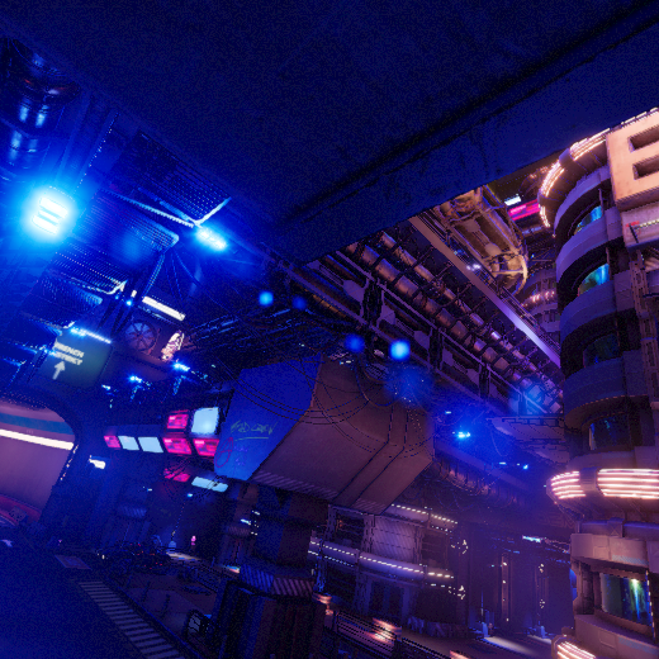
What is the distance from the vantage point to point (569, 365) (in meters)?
18.1

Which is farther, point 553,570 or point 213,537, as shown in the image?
point 553,570

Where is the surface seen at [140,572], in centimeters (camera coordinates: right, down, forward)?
(-1452, 1852, 3124)

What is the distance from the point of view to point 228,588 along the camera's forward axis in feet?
68.6

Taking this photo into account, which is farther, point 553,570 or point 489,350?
point 553,570

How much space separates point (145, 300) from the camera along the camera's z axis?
46.9 m

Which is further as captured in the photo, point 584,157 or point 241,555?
point 241,555

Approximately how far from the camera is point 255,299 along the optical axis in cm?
1427

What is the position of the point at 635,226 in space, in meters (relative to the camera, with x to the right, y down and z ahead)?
(9.91, -3.37, 13.23)

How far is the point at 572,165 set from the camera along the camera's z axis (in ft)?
58.4

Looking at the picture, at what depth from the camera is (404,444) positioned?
22882 millimetres

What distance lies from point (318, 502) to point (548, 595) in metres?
45.3

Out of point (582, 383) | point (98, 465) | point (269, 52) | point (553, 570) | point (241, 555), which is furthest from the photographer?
point (553, 570)

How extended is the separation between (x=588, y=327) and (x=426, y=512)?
1117 inches

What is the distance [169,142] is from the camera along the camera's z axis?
1.07 metres

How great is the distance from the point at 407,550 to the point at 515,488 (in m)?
11.1

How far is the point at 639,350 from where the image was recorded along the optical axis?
42.3ft

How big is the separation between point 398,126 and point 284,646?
2361cm

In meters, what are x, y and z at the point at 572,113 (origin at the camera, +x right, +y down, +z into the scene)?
(0.44, -0.40, 0.74)

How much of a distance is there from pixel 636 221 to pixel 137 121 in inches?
674

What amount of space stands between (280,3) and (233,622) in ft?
78.8

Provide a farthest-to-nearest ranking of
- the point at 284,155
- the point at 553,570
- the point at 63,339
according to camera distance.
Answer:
the point at 553,570, the point at 63,339, the point at 284,155

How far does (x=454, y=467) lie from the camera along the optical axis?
29701 mm
